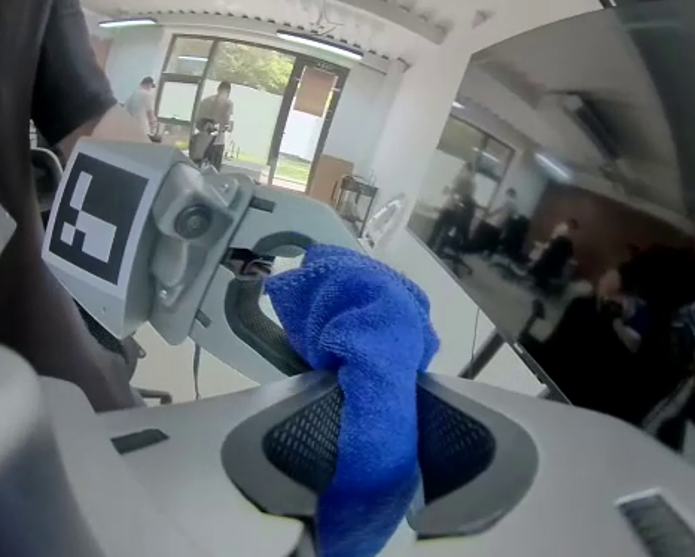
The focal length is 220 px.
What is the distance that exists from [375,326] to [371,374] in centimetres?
2.0

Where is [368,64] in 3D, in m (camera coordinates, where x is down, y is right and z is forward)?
(-2.983, 0.163, 2.369)

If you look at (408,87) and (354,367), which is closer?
(354,367)

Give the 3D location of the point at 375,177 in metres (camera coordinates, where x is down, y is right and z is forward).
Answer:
(-1.266, 0.329, 2.646)

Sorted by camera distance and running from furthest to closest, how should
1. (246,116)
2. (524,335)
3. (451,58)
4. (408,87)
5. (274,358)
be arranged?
(246,116), (408,87), (451,58), (524,335), (274,358)

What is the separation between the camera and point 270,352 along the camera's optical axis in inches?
4.55

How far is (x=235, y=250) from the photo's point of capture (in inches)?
4.51

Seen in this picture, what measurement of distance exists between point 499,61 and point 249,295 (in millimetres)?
766

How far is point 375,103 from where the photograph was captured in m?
2.64

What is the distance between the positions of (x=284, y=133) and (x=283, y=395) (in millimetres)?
3788

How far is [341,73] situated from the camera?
2511 mm

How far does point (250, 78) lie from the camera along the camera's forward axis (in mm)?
2513

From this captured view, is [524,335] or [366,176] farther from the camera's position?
[366,176]

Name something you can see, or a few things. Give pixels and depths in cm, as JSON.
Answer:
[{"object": "blue cloth", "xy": [353, 329], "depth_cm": 9.4}]

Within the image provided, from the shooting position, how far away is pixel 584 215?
0.703 feet

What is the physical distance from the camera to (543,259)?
28.6 cm

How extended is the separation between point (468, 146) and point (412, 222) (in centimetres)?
31.0

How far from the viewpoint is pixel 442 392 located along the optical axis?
0.08 meters
